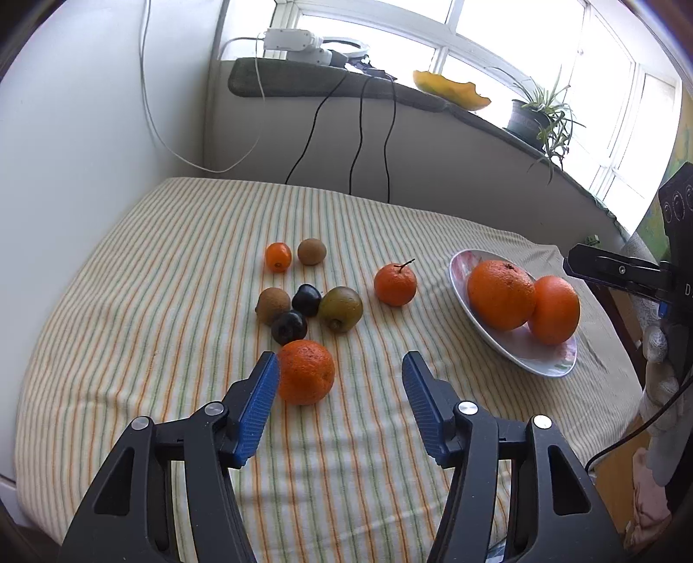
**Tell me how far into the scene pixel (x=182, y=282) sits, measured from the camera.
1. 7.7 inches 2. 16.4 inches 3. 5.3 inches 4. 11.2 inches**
1.

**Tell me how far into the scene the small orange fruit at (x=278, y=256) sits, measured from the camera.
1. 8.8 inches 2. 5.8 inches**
1.

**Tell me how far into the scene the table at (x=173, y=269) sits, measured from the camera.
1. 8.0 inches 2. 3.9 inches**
1.

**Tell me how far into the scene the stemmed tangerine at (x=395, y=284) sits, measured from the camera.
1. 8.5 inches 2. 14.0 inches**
1.

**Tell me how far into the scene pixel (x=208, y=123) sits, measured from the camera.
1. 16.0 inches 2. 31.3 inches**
1.

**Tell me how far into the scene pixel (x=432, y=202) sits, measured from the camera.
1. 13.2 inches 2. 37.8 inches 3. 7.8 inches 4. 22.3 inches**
4.

